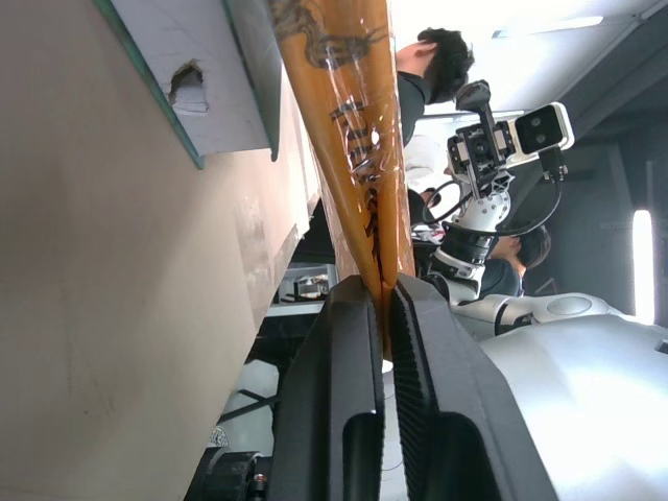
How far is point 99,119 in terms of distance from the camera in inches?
3.59

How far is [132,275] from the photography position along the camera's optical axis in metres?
0.100

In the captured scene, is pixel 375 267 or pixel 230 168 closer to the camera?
pixel 375 267

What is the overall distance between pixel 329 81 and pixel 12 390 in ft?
0.250

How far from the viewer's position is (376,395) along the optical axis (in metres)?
0.064

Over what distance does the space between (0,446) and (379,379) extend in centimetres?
6.0

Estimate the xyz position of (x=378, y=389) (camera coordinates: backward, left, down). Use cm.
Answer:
(-6.4, -0.7, 2.1)

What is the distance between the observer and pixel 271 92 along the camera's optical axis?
0.163 metres

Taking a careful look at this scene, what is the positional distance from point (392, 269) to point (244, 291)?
117mm

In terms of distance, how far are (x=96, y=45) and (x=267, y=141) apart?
7.5 cm

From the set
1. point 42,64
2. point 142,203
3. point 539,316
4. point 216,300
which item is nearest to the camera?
point 42,64

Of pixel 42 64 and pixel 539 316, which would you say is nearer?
pixel 42 64

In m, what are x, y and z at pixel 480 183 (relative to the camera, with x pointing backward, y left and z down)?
(-0.457, -0.163, -0.077)

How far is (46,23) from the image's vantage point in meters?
0.077

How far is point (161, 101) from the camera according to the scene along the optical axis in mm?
120

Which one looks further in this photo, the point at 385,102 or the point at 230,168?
the point at 230,168

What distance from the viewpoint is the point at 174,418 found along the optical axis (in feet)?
0.376

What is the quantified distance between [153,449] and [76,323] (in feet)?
0.141

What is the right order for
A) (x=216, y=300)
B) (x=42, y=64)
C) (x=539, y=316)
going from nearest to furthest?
(x=42, y=64) < (x=216, y=300) < (x=539, y=316)

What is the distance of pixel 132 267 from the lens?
3.94 inches

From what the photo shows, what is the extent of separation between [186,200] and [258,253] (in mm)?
85

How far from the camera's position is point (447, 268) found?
1.723 feet

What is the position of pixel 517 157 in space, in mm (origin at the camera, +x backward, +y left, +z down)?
(-429, -192, -100)
